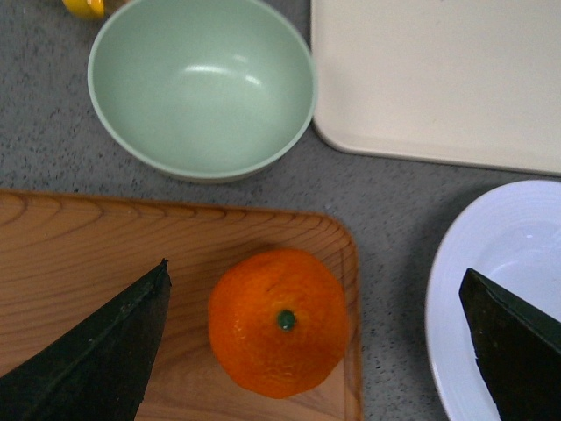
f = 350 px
Query: Could you tell me how far apart pixel (451, 148) and pixel (468, 125) really are?
1. 6.3 cm
2. 3.4 cm
3. 11.8 cm
4. 1.8 cm
Result: 2. 3.4 cm
Query: Between pixel (92, 395) and pixel (514, 168), which is further from where the shot was taken?
1. pixel (92, 395)
2. pixel (514, 168)
Result: 2. pixel (514, 168)
Query: Distance of pixel (438, 90) relative to pixel (237, 57)?
1. 8.5 cm
2. 18.4 cm
Result: 2. 18.4 cm
